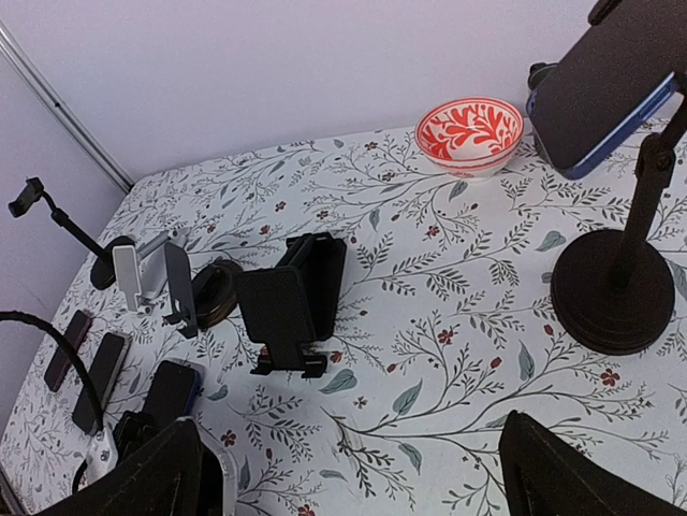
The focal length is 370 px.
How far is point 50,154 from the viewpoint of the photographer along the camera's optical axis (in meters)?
0.614

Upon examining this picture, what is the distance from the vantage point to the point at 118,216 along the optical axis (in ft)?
2.289

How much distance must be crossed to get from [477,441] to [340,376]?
0.126 meters

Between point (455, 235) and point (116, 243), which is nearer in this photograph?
point (455, 235)

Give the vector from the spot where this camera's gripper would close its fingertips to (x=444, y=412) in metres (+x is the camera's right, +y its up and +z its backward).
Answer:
(0.073, -0.064, -0.157)

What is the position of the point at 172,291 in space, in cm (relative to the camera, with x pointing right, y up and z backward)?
(-20.6, -4.2, -40.1)

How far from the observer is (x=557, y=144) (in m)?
0.133

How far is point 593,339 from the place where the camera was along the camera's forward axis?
225 millimetres

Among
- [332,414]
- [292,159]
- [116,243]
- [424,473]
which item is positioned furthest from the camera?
[116,243]

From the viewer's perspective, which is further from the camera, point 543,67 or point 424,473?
point 543,67

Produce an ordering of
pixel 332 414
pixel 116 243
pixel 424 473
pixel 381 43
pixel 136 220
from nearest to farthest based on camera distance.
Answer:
pixel 424 473 → pixel 332 414 → pixel 381 43 → pixel 116 243 → pixel 136 220

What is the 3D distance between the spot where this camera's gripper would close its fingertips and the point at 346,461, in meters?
0.193

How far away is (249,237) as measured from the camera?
46.1 centimetres

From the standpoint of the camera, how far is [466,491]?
0.686 ft

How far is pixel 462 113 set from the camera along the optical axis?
38.2 cm

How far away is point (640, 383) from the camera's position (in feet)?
0.648

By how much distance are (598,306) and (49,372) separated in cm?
76.1

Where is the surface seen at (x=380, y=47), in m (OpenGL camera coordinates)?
(0.044, 0.261, -0.407)

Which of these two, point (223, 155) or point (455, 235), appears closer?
point (455, 235)

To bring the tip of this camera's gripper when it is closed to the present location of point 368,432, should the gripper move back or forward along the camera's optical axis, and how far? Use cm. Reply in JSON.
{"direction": "forward", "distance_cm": 16.9}

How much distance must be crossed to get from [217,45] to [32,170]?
0.521 meters

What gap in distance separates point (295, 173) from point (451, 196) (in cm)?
23.3

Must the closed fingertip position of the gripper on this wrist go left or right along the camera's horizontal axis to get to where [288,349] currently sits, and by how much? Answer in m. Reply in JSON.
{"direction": "left", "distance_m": 0.051}

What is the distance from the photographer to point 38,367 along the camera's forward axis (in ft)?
1.656

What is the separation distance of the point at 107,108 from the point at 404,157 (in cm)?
61.4

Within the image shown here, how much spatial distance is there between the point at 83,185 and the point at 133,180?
0.135 meters

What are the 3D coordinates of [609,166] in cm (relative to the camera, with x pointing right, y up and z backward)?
(28.3, 9.7, -31.5)
